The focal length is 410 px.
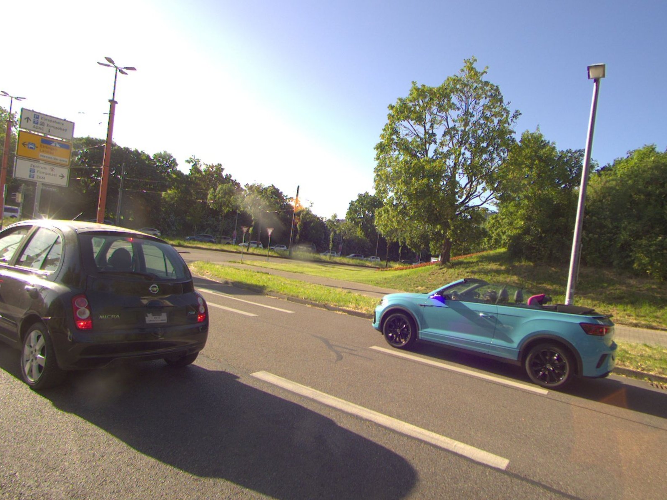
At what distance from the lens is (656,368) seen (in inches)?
303

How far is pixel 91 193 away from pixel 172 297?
229 feet

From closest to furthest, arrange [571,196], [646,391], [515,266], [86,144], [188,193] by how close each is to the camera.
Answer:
[646,391], [571,196], [515,266], [86,144], [188,193]

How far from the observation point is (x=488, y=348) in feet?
21.8

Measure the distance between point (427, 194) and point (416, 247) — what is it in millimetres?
24347

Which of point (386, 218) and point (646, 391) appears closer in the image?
point (646, 391)

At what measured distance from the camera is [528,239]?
21295 millimetres

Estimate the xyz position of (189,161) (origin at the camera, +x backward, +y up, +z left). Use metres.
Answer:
(-76.76, 15.62, 26.16)

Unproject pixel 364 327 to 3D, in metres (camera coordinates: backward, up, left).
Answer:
(-9.59, -1.76, -0.72)

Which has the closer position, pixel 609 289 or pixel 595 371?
pixel 595 371

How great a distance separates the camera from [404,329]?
26.2 feet

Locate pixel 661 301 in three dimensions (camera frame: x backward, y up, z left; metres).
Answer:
(-14.89, -1.86, -12.29)

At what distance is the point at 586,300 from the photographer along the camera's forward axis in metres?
16.0

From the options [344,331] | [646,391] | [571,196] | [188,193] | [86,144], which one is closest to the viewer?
[646,391]

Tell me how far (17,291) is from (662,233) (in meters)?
21.9

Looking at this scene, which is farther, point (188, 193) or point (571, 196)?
point (188, 193)

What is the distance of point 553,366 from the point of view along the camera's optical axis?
6.01 m

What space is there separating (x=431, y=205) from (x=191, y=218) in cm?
5681

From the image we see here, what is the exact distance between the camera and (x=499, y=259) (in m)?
22.9

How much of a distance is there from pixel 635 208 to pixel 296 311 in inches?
687

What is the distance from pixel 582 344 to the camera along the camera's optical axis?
584 centimetres

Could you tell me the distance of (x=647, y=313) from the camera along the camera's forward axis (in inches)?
557

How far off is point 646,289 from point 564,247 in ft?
13.8
